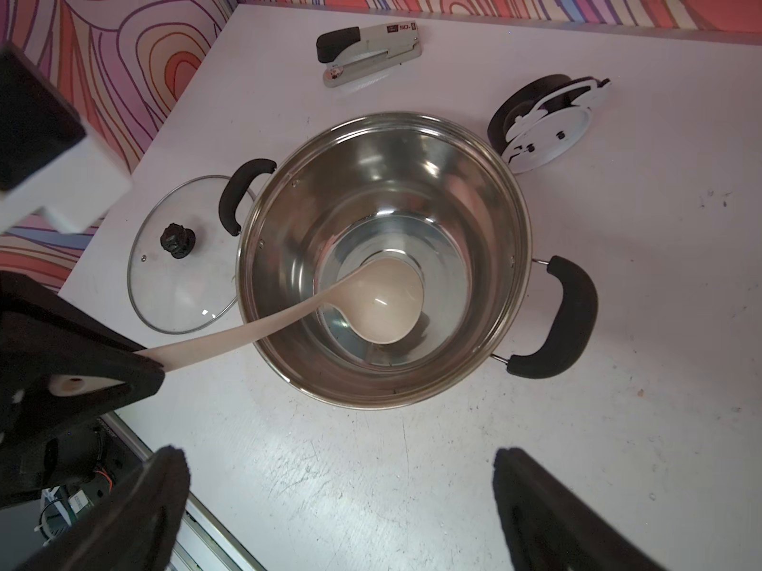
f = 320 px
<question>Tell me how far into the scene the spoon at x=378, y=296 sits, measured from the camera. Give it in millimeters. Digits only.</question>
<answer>327</answer>
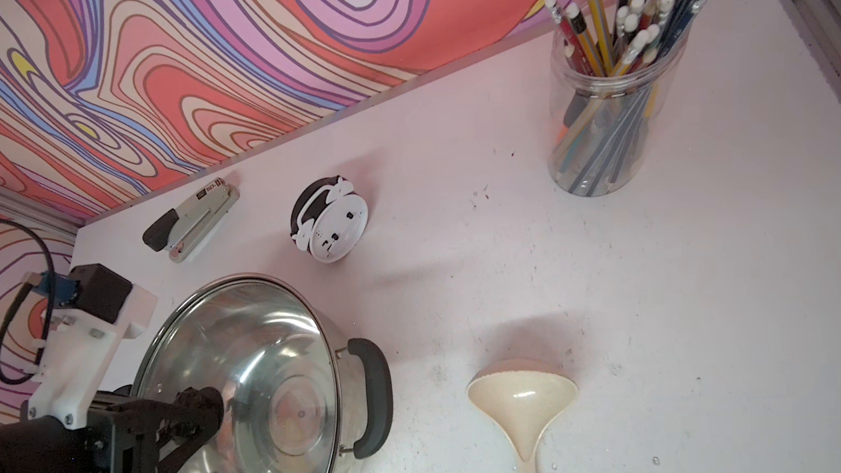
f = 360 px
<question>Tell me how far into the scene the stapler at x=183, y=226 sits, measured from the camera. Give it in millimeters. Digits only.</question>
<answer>564</answer>
